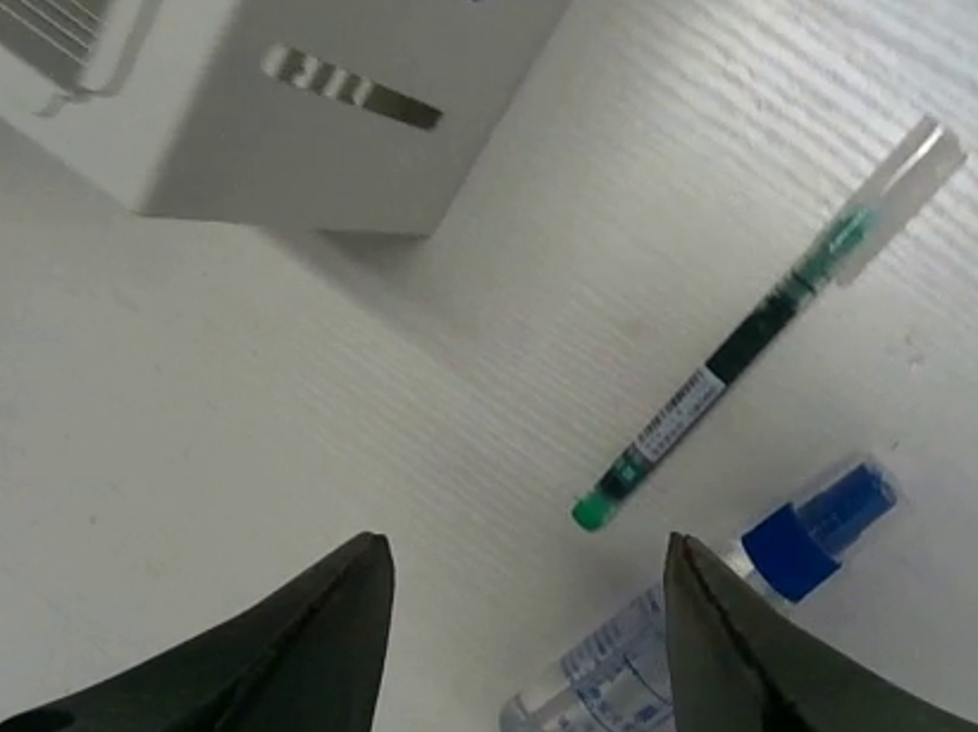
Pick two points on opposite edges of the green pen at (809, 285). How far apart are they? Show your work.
Physical size ≈ 14.2 cm
Edge pixels: (586, 528), (950, 133)
Size in the image = √((950 − 586)² + (528 − 133)²) = 537 px
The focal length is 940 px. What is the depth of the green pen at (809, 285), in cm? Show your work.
Depth = focal length × physical size / size in the image = 940 × 14.2 / 537 = 24.9 cm
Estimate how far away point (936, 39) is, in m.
0.23
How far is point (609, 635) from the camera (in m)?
0.28
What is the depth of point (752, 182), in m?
0.25
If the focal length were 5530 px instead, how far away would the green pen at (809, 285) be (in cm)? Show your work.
Depth = focal length × physical size / size in the image = 5530 × 14.2 / 537 = 146.2 cm
